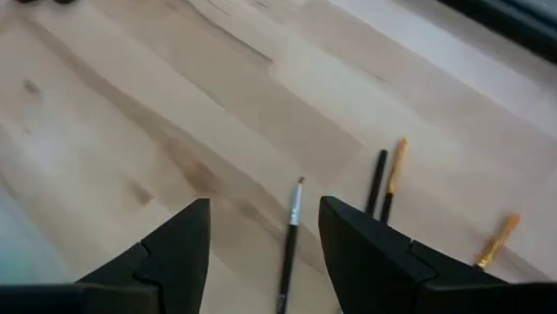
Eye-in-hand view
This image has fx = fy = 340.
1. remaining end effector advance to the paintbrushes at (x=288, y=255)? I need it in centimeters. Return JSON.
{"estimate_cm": 10.3}
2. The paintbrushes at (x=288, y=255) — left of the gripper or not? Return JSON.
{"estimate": false}
